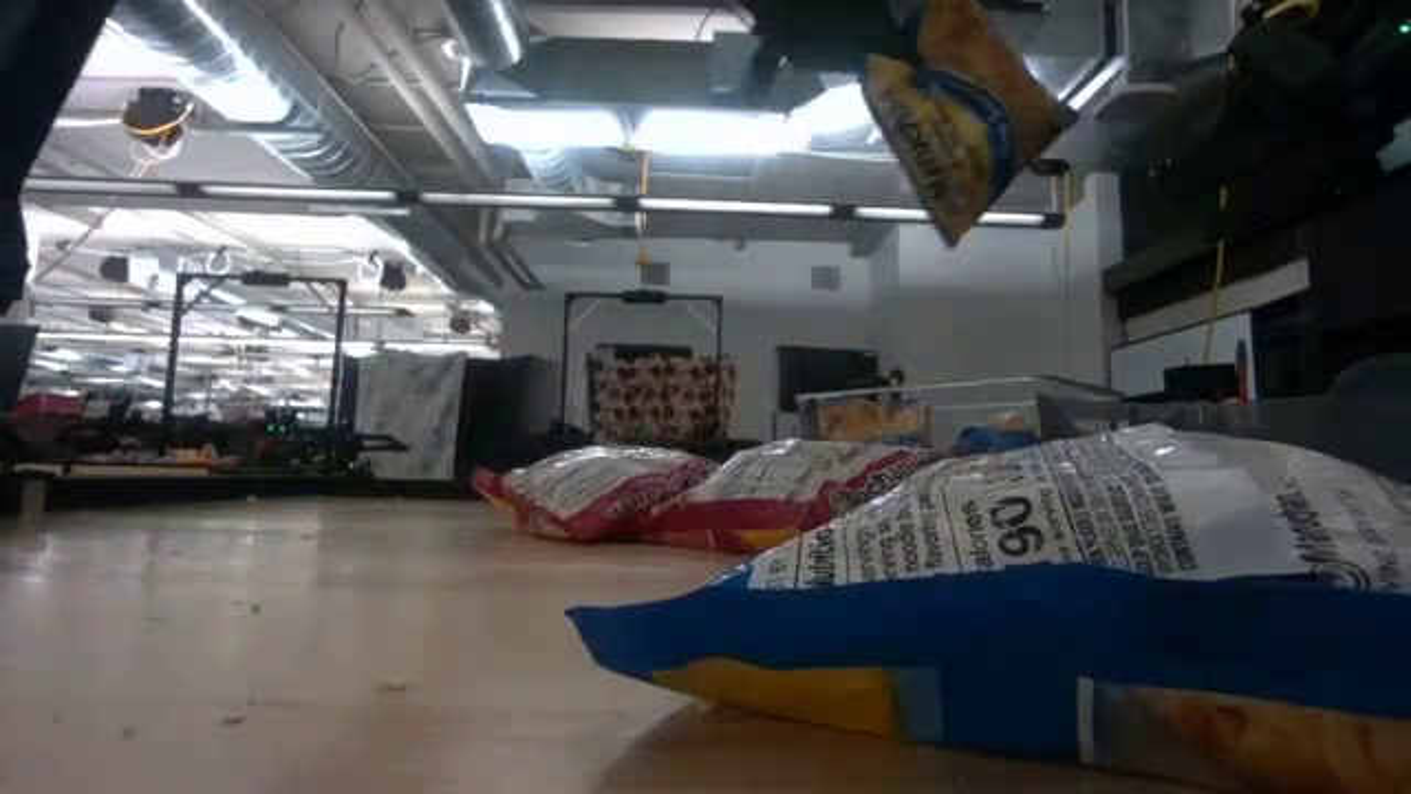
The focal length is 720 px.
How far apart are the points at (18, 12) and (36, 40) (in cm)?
1.4
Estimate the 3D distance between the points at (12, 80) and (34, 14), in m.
0.037
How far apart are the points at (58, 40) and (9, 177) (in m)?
0.080
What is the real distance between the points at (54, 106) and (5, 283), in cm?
10.3
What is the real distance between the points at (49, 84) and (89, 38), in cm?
3.6
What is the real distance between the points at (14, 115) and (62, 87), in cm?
3.2
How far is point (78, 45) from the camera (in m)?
0.405
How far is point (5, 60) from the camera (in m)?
0.373
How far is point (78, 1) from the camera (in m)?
0.396
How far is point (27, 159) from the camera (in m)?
0.401
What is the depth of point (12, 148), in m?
0.391
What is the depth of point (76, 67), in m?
0.409
